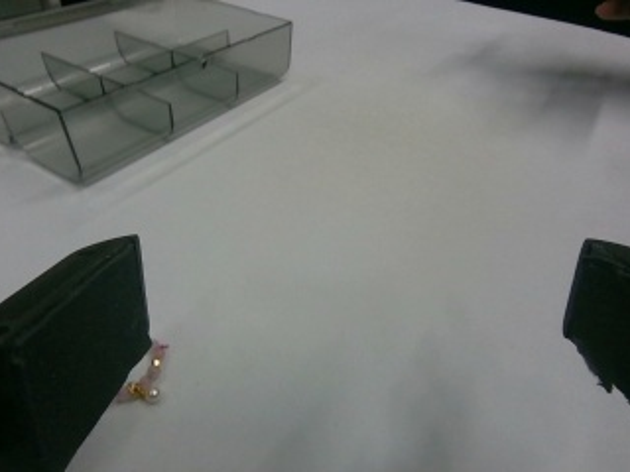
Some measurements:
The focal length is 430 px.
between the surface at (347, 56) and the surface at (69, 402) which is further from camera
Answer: the surface at (347, 56)
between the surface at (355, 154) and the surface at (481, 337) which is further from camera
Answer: the surface at (355, 154)
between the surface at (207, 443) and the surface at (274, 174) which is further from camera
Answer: the surface at (274, 174)
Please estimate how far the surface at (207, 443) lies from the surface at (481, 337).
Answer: approximately 11.1 cm
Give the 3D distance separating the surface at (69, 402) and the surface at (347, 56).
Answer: approximately 37.8 cm
